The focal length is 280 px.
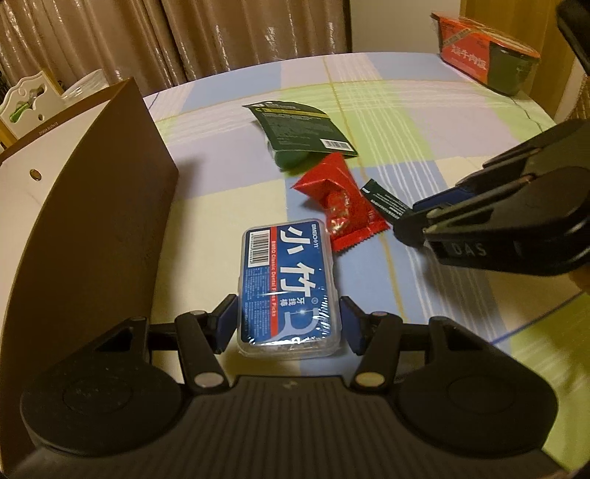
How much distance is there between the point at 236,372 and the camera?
157 millimetres

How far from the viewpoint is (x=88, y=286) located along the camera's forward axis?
4.79 inches

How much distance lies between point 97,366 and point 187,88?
17.81 inches

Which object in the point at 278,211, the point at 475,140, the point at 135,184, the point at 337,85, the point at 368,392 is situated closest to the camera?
the point at 368,392

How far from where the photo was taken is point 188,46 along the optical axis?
39.69 inches

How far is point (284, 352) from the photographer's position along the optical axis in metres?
0.130

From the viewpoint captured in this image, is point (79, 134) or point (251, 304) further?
point (79, 134)

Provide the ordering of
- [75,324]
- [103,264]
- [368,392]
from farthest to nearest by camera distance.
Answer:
[103,264] > [75,324] > [368,392]

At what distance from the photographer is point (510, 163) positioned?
11.8 centimetres

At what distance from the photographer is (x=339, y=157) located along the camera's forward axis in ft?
0.670

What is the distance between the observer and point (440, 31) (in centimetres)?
31.4

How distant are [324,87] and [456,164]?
0.199 meters

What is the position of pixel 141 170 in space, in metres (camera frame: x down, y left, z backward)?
(-0.051, 0.118, -0.193)

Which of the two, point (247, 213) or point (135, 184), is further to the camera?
point (247, 213)

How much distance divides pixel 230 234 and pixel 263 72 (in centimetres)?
30.1

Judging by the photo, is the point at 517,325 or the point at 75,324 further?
the point at 517,325

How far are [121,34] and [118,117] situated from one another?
4.229 feet

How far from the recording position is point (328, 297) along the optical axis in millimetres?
139

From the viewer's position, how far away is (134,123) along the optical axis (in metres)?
0.180

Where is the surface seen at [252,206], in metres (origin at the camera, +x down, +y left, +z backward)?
(-0.024, 0.031, -0.229)

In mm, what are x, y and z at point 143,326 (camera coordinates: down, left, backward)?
(32, 51, -83)

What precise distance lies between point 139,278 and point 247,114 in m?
0.230

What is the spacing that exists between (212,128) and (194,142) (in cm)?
2.8
